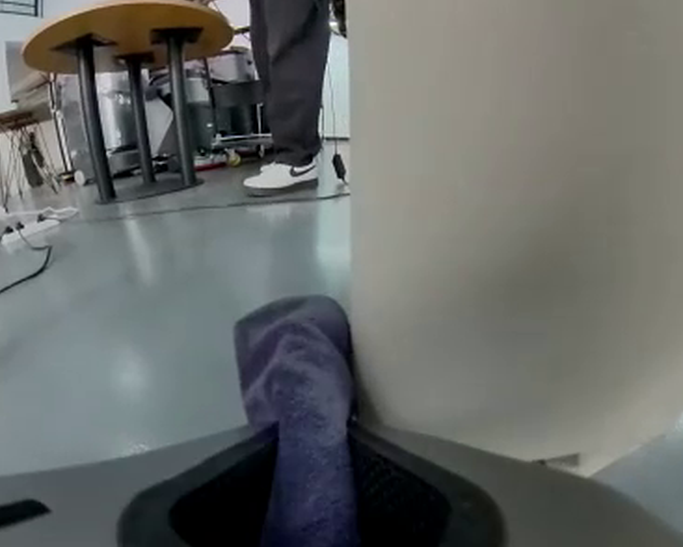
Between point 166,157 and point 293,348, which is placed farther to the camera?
point 166,157

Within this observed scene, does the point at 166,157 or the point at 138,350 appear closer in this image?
the point at 138,350

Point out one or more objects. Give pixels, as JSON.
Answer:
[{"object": "bin wall", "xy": [570, 133]}, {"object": "dark blue cloth", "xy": [293, 469]}]

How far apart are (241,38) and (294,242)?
3234 millimetres

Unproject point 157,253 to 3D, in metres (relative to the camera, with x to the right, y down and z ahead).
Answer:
(-0.377, -0.044, 0.505)

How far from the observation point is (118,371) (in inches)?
9.09

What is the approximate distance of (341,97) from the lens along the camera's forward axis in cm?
490.9

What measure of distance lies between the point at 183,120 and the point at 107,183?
46.3 centimetres

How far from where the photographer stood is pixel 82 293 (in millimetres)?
359

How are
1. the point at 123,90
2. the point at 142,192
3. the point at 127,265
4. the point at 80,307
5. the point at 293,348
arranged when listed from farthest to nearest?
the point at 123,90 → the point at 142,192 → the point at 127,265 → the point at 80,307 → the point at 293,348

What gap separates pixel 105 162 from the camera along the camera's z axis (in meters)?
0.968

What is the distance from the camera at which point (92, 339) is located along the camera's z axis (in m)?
0.265

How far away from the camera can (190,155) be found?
47.18 inches

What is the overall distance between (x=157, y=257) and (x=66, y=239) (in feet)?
1.477

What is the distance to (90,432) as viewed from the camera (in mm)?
164

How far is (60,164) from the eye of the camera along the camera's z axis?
2931mm

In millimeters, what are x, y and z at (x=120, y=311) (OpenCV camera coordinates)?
(-310, 52, 322)

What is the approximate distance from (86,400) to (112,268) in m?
0.345
